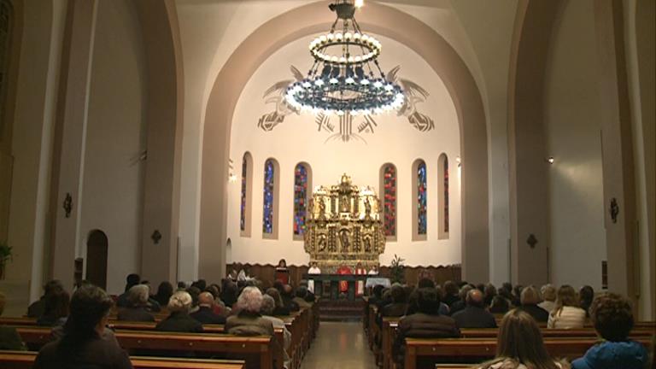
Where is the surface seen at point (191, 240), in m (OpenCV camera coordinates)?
(-2.87, 1.18, 14.39)

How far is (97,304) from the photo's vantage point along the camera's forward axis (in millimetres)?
3109

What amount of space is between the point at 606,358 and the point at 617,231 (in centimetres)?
535

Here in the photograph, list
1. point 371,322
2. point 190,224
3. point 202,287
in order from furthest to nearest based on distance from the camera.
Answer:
point 190,224 → point 371,322 → point 202,287

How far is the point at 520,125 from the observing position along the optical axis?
1338cm

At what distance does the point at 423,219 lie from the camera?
2203 cm

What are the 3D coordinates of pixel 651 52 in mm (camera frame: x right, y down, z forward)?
(3771, -1539, 7965)

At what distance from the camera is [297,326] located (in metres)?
8.61

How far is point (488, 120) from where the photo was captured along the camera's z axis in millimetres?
15016

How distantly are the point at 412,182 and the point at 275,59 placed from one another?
22.2 ft

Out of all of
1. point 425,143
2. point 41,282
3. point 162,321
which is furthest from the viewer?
point 425,143

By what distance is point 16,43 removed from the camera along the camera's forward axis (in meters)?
8.35

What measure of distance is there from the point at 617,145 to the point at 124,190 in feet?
28.8

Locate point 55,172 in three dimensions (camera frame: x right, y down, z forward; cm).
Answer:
(-323, -15, 810)

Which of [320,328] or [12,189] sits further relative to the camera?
[320,328]

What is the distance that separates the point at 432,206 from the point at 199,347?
671 inches

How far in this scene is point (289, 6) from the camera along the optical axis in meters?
15.5

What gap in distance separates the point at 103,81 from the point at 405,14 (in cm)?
691

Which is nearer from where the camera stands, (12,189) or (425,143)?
(12,189)

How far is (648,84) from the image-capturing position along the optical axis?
7.91 meters

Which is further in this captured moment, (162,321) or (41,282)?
(41,282)

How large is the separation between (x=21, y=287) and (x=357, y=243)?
1433 cm

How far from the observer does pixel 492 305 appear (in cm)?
861
